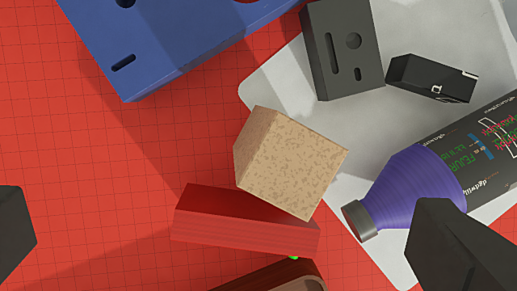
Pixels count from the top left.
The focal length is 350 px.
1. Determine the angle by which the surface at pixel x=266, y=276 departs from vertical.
0°.
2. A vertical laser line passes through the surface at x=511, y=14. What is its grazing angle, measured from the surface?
8°.
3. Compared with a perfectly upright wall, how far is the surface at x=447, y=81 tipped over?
90°.
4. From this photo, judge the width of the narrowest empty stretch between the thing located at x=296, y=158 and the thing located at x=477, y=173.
5 cm.
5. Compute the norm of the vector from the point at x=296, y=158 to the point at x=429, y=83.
15 cm.
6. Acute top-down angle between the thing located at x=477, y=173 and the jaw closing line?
29°.
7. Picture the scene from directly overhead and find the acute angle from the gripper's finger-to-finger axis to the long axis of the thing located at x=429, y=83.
15°.
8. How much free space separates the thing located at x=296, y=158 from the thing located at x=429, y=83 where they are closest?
8 cm.
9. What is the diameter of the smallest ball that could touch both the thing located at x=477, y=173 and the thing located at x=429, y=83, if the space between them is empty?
1 cm.
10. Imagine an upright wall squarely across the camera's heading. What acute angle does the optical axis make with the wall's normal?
81°.
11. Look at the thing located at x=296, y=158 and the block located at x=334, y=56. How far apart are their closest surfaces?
3 cm.
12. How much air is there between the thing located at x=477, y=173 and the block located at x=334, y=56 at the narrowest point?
5 cm.
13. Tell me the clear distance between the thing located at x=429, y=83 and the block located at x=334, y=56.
1 cm.
